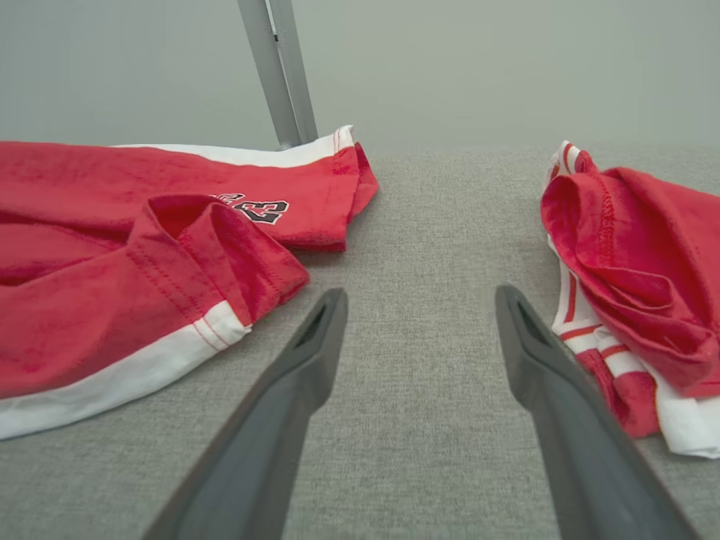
1. Compute the depth of the point at column 287, row 87 in camera coordinates. Give it in cm.
62.5 cm.
2. Estimate depth: the point at column 479, row 313. Give it in cm.
18.2 cm.
3. Can you tell how far the point at column 340, row 415 is from the camera (cm)?
15.5 cm.
4. Please tell me the depth of the point at column 118, row 309 as seen from the camera. Give it in cm.
16.3 cm.
5. Checking: how far is the point at column 627, row 155 from my camera right now (cm)?
30.3 cm.
